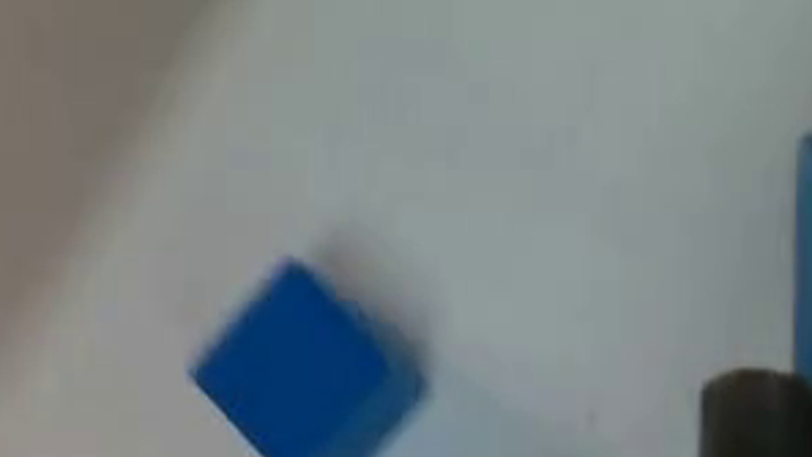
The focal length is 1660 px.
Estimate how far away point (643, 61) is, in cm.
35.1
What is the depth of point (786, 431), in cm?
10.5
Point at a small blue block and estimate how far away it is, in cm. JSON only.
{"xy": [304, 376], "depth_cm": 31.0}
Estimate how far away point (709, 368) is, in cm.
32.7
